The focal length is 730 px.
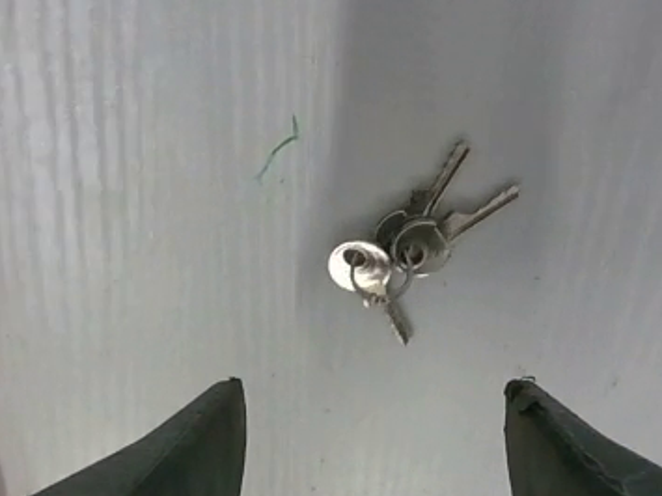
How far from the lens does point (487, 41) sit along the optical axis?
5.96 inches

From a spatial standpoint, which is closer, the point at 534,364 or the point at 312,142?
the point at 312,142

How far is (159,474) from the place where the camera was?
0.09 metres

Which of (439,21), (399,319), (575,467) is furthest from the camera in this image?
(399,319)

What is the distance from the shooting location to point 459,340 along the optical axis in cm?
18.3

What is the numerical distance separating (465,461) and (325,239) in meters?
0.08

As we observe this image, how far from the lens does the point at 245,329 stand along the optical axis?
182 mm

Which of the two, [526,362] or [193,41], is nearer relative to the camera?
[193,41]

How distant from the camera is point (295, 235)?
0.17 m

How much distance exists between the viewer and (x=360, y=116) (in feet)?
0.52

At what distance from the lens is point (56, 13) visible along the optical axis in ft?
0.50

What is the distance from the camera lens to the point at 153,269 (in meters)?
0.18

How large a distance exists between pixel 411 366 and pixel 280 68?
0.08 metres

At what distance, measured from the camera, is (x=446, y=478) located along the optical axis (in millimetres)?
204

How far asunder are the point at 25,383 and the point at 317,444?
78 mm

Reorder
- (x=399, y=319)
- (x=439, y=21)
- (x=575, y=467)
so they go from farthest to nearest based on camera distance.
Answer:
(x=399, y=319) > (x=439, y=21) > (x=575, y=467)

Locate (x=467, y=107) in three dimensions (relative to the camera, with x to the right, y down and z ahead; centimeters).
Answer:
(2.9, -3.0, 15.7)

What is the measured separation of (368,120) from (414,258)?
0.113 ft

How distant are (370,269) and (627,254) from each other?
2.45 inches

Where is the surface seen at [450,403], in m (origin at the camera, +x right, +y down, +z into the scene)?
(0.032, 0.042, 0.192)

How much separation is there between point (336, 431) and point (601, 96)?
10.8 cm

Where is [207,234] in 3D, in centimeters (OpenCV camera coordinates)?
(-2.8, -0.3, 17.1)

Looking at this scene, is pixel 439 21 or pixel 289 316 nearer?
pixel 439 21
